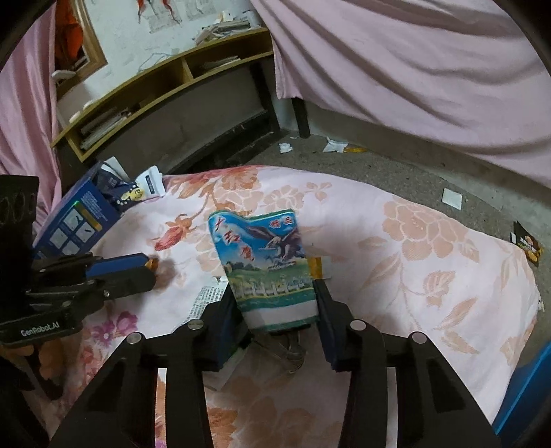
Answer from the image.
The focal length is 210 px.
Roughly how far is the eagle-print packet at pixel column 265, row 262 from point column 187, row 233 in the actual scene? Approx. 11.2 cm.
Could you tell me how far apart point column 190, row 258 and point column 157, row 316 really are? Approx. 5.5 cm.
How far away from the viewer does the eagle-print packet at pixel column 265, row 262 sit? Approx. 10.1 cm.
What's the 3D distance point column 264, row 145 to point column 451, row 228? Approx. 129.2 cm.
In this picture, how far from the camera is point column 323, row 185? Approx. 16.9 cm.
